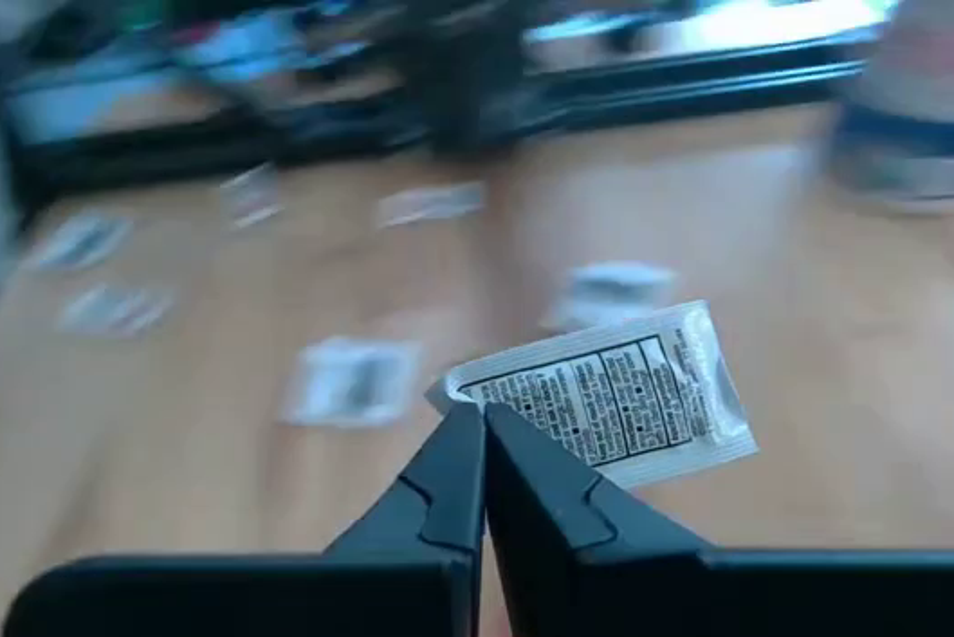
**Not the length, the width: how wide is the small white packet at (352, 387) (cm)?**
6.6

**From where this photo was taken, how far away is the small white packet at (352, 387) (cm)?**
33.0

